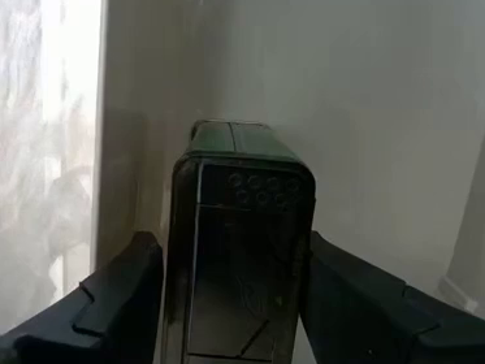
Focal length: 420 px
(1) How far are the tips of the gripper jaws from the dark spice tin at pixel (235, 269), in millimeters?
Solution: 20
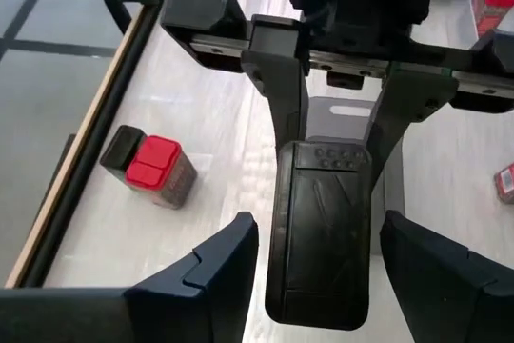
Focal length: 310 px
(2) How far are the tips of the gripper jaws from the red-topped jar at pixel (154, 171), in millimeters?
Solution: 296
